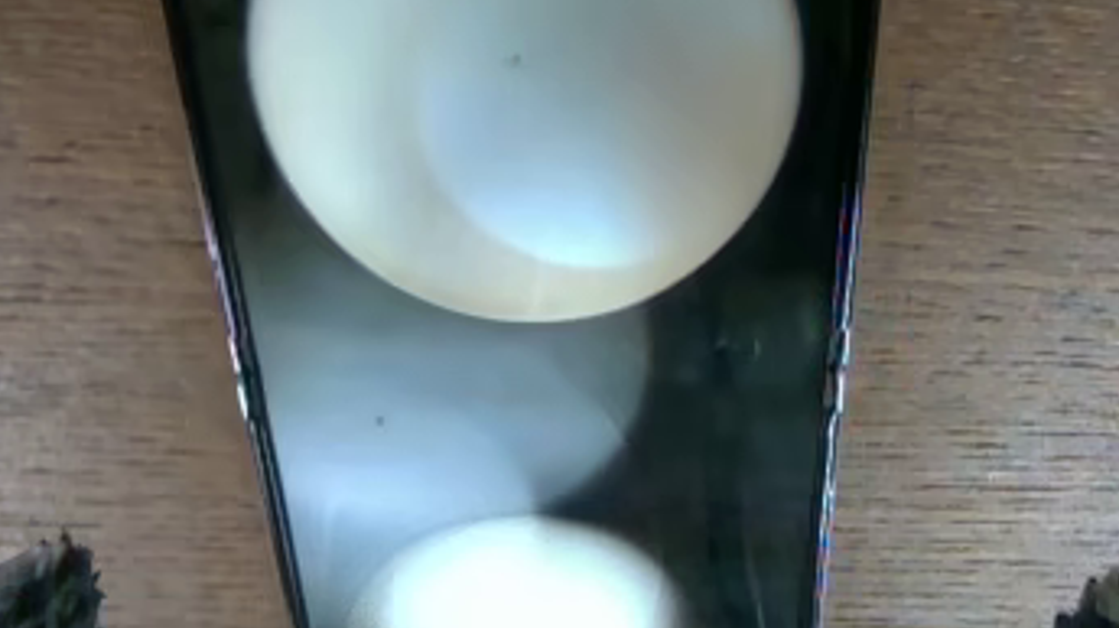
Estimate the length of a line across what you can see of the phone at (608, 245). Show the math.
Physical size ≈ 7.2 cm
Endpoints: (213, 245), (853, 245)
Apparent size = 853 − 213 = 640 px
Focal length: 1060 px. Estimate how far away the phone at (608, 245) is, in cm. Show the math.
Distance = focal length × physical size ÷ apparent size = 1060 × 7.2 ÷ 640 = 11.9 cm
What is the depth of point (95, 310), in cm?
13.0
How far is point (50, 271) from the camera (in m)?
0.13
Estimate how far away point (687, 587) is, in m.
0.14
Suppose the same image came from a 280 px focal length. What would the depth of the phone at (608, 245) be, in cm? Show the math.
Distance = focal length × physical size ÷ apparent size = 280 × 7.2 ÷ 640 = 3.1 cm
